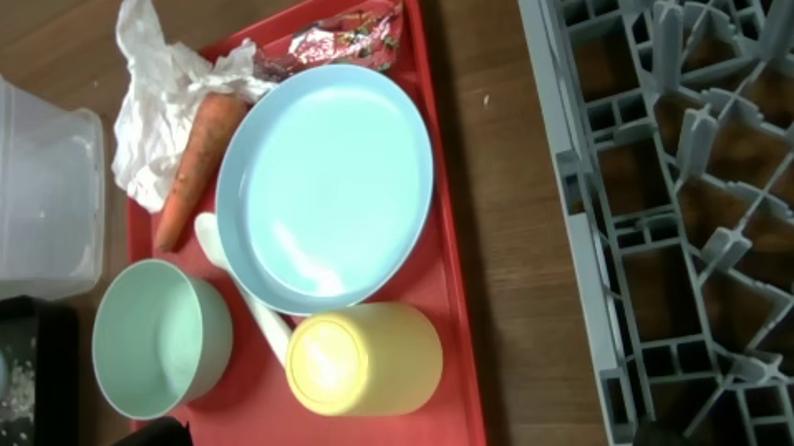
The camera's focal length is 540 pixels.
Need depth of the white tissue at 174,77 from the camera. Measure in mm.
439 mm.
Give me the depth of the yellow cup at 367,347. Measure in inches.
11.3 in.
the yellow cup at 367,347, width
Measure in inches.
2.4 in.
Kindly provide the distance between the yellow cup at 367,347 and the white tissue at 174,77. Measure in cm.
29.9 cm.
